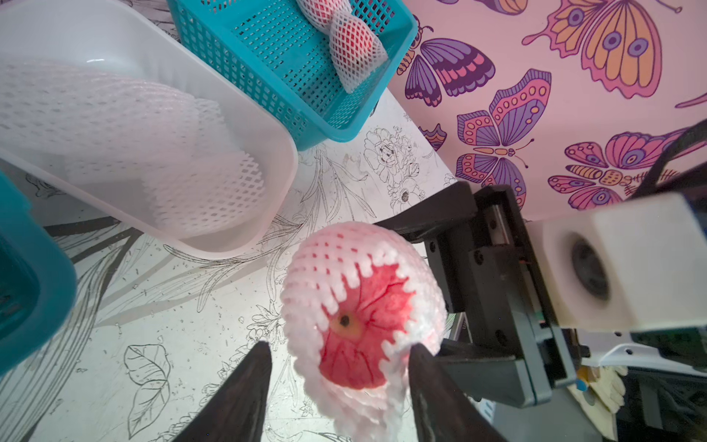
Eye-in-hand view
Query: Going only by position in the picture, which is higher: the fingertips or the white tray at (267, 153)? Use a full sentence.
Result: The white tray at (267, 153) is higher in the picture.
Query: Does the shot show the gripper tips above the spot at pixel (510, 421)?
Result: Yes.
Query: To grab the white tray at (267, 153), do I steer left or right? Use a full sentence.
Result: Relative to the gripper, the white tray at (267, 153) is on the left.
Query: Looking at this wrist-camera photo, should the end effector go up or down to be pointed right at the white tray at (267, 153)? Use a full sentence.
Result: Seen from the hand camera, aiming at the white tray at (267, 153) calls for a shift up.
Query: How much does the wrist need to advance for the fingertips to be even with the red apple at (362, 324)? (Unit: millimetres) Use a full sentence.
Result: Moving straight along its axis, the tool tip reaches the level of the red apple at (362, 324) after 6 mm.
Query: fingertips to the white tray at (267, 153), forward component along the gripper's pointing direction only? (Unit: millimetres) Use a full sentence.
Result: The approach-axis offset between the TCP and the white tray at (267, 153) is 230 mm.
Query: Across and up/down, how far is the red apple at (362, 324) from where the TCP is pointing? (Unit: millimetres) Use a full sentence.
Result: To aim the arm at the red apple at (362, 324), jog it 8 mm to the right and 9 mm up.
